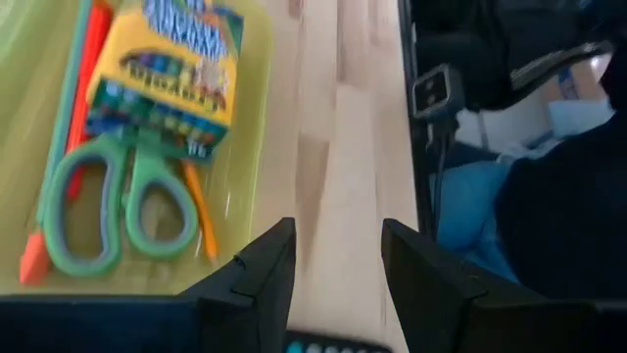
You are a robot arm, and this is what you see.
1. From the camera's view, which side of the gripper, left or right, is the same side the green-handled scissors is on?
A: right
B: left
B
2. Is more or less of the crayon box near (x=164, y=77) found on the photo's right half than on its left half?
A: less
B: more
A
3. Is the green-handled scissors inside a full-height crop that spans from the image's left edge to the gripper?
A: yes
B: no
A
